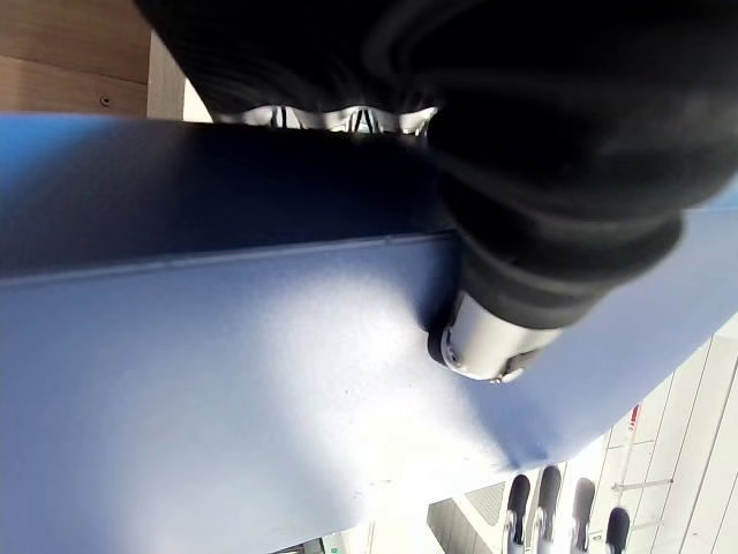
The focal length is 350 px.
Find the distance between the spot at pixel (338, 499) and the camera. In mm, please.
163
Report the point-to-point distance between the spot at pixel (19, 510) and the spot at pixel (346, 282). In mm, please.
107
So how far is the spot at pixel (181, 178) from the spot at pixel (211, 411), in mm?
56
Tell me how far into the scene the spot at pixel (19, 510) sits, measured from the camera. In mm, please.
89
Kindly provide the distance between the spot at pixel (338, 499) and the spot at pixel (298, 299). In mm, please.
133
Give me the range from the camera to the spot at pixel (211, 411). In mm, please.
88
